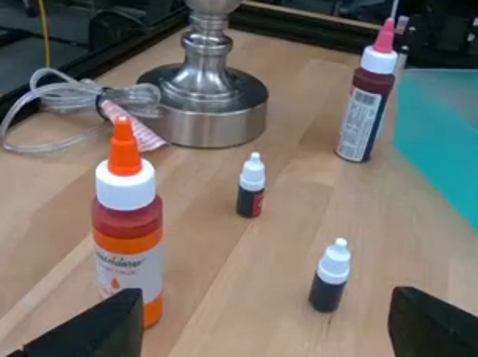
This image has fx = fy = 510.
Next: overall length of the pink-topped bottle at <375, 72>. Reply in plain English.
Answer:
About 12.0 centimetres, I think.
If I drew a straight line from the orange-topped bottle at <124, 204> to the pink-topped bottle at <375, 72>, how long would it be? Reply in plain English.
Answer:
Somewhere around 26.5 centimetres.
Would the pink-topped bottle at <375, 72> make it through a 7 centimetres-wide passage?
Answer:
yes
